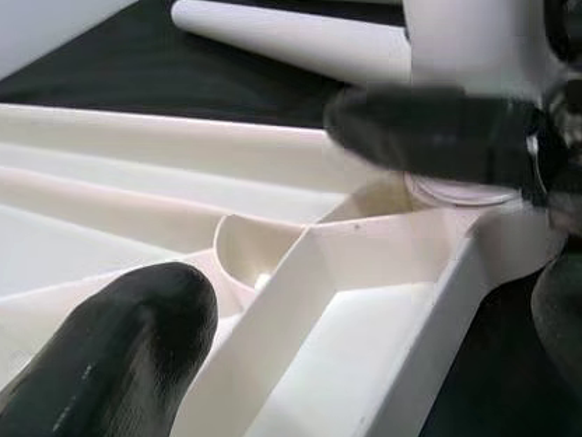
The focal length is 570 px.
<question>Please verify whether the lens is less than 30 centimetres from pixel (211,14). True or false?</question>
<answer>False.</answer>
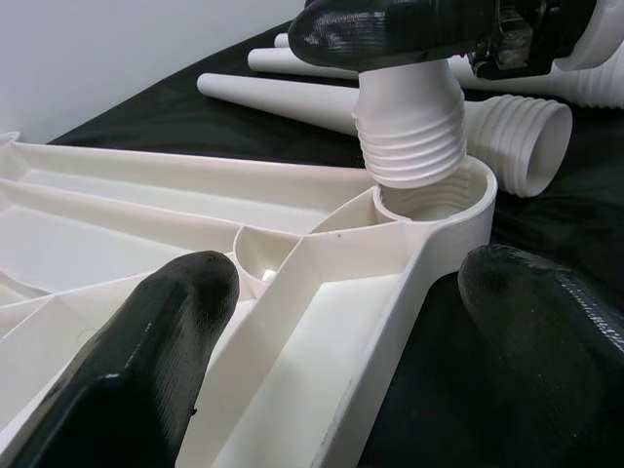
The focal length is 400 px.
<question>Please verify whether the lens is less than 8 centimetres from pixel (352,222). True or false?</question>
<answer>False.</answer>
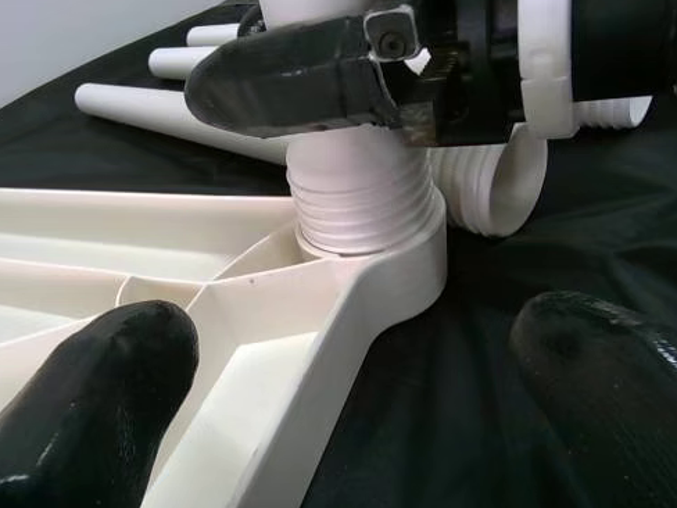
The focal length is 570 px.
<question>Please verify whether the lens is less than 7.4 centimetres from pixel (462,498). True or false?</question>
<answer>False.</answer>
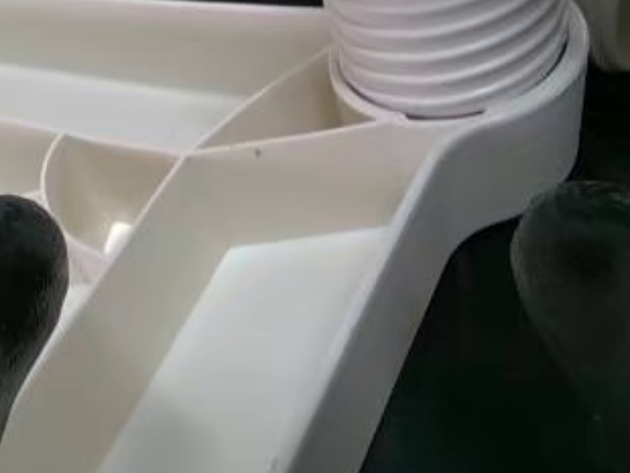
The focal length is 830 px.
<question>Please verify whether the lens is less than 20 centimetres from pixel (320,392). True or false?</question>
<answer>True.</answer>
